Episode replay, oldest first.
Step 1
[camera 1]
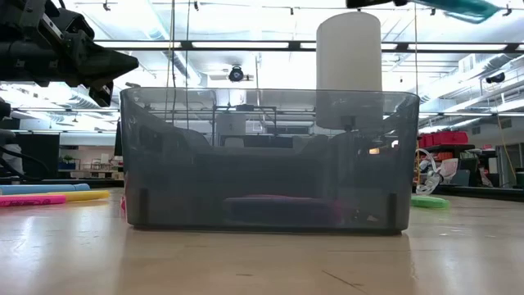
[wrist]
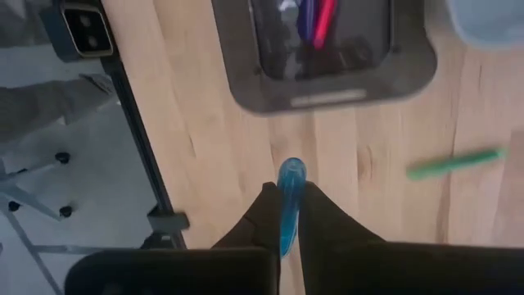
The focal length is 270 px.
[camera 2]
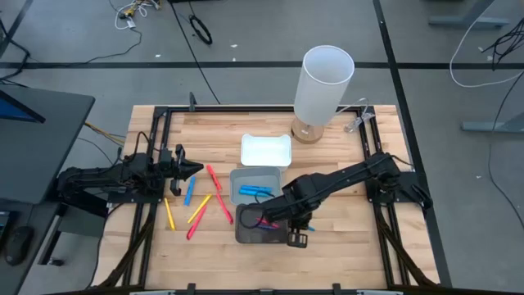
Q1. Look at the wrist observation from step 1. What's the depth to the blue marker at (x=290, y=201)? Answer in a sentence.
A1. Relative to the camera, the blue marker at (x=290, y=201) sits at a depth of 9.6 cm.

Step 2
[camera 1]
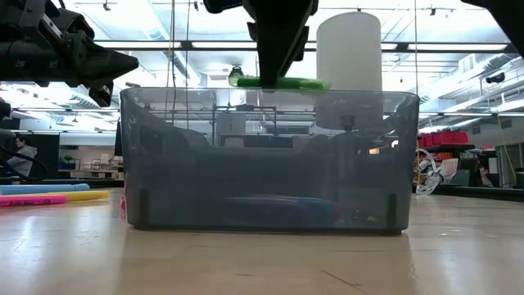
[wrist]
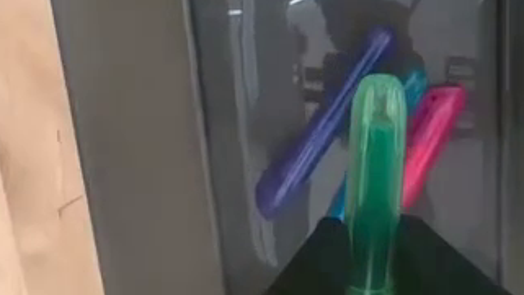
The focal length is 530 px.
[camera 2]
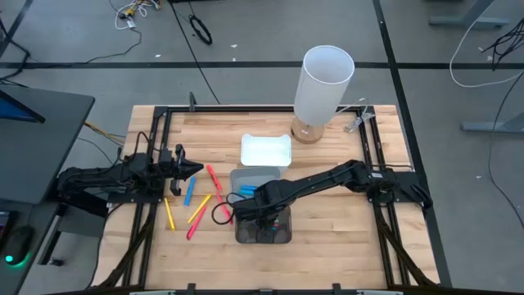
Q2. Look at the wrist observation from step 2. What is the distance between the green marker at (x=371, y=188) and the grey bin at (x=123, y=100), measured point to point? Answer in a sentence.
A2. The Euclidean distance from the green marker at (x=371, y=188) to the grey bin at (x=123, y=100) measures 9.4 cm.

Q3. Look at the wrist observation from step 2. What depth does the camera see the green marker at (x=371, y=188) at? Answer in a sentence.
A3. From where the picture was taken, the green marker at (x=371, y=188) is about 9.7 cm away.

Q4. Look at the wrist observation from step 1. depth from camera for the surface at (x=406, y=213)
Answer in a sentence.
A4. The depth of the surface at (x=406, y=213) is 30.0 cm.

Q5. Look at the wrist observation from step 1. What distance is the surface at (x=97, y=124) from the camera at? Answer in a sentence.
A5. Along the camera's viewing axis, the surface at (x=97, y=124) is 128.0 cm out.

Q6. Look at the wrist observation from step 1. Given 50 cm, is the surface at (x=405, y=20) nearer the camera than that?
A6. yes

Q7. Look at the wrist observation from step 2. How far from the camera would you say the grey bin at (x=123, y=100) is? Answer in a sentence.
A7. The grey bin at (x=123, y=100) sits 16.4 cm from the camera.

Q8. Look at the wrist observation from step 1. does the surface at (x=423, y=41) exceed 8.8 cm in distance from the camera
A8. yes

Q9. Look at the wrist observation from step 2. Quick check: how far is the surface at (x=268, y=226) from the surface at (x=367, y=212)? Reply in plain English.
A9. Straight-line distance, the surface at (x=268, y=226) to the surface at (x=367, y=212): 13.3 cm.

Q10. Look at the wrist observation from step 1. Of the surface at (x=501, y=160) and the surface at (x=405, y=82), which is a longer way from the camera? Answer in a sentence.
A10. Between the surface at (x=501, y=160) and the surface at (x=405, y=82), the one lying at greater depth is the surface at (x=501, y=160).

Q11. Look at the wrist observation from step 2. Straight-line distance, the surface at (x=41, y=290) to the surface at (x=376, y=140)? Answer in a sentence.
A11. The 3D distance between the surface at (x=41, y=290) and the surface at (x=376, y=140) comes to 21.4 cm.

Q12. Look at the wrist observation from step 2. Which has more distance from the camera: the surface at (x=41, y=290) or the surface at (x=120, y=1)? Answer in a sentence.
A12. Checking the surface at (x=120, y=1) against the surface at (x=41, y=290), the farther from the camera turns out to be the surface at (x=41, y=290).

